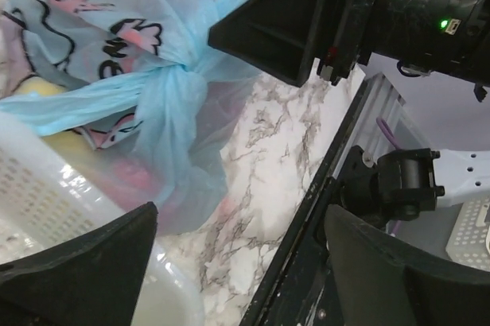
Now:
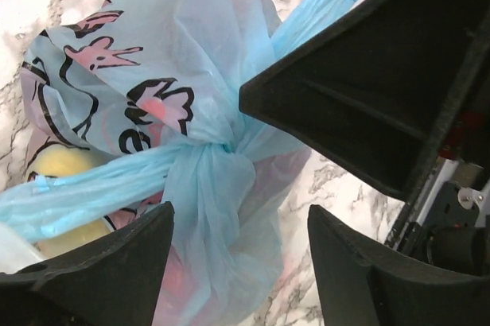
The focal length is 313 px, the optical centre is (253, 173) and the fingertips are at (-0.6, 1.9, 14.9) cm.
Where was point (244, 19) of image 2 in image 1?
out of view
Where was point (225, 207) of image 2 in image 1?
[186, 110]
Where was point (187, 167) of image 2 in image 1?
[157, 83]
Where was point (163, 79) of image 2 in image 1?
[137, 19]
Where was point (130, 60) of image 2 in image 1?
[107, 9]
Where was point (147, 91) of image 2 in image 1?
[126, 25]
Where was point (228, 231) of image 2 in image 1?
[188, 132]
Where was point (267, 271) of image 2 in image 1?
[216, 185]
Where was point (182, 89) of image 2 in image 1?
[153, 24]
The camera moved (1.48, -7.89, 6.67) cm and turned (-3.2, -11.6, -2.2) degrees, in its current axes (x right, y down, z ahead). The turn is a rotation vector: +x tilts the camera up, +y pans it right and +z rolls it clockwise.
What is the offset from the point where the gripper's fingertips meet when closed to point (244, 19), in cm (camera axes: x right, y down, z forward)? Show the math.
In image 1: out of view, so can't triangulate
Depth ≈ 19.0 cm
Right of the camera ≈ -0.5 cm
Down from the camera ≈ -9.5 cm
From the fingertips = (right, down, depth) − fingertips = (-0.5, -9.5, 19.0) − (-0.6, 1.9, 14.9) = (0.1, -11.4, 4.1) cm
Would closing now pinch that exact spot? no
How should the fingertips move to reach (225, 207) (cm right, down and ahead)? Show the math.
In image 1: (186, 110)
Lens distortion: small
Corrected for the turn = (186, 110) rotated by (3.2, 11.6, 2.2) degrees = (253, 92)
Shift in y = 92 − 207 = -115 px
Pixels from centre = 92 − 173 = -81 px
Depth = (focal length × move down − pixels from centre × move ahead) / shift = (313 × (-7.89) − (-81) × 6.67) / (-115) = (-2469.57 − (-540.27)) / (-115) = -1929.3 / (-115) = 16.8 cm
Right of the camera = (x − centre x) × depth / focal length = (225 − 253) × 16.8 / 313 = -1.5 cm
Down from the camera = (y − centre y) × depth / focal length = (207 − 173) × 16.8 / 313 = 1.8 cm
From the fingertips = (right, down, depth) − fingertips = (-1.5, 1.8, 16.8) − (-0.6, 1.9, 14.9) = (-0.9, -0.1, 1.9) cm
Would closing now pinch that exact spot? maybe
